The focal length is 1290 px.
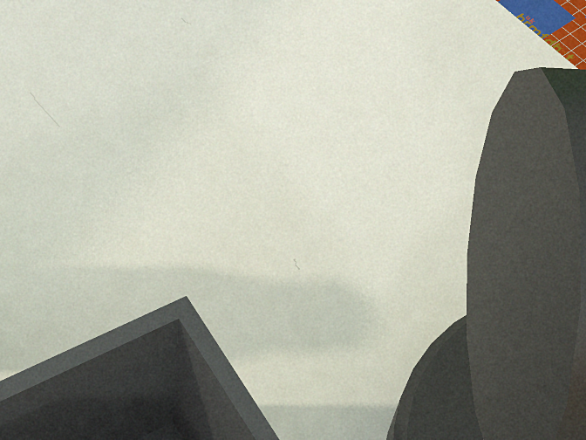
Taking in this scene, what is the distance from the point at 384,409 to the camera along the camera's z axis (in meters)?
0.477

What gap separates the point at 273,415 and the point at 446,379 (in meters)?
0.067

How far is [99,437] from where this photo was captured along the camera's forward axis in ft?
1.439

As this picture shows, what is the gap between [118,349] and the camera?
1.303 ft

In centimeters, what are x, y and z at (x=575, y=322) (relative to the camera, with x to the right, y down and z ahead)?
(6.2, 2.3, 28.7)

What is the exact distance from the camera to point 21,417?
1.300ft

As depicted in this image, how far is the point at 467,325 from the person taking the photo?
388 millimetres

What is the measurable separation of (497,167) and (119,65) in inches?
9.64

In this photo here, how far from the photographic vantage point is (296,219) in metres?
0.523

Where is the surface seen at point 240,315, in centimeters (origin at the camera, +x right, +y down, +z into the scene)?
(-2.0, 3.6, 49.4)

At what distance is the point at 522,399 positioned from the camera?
1.069 ft

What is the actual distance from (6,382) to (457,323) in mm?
165

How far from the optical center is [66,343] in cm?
47.9

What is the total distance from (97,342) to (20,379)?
26 millimetres

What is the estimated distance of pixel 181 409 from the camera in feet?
1.457

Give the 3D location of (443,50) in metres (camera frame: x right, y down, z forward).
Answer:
(0.068, -0.076, 0.585)

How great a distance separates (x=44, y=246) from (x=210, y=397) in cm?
12.8
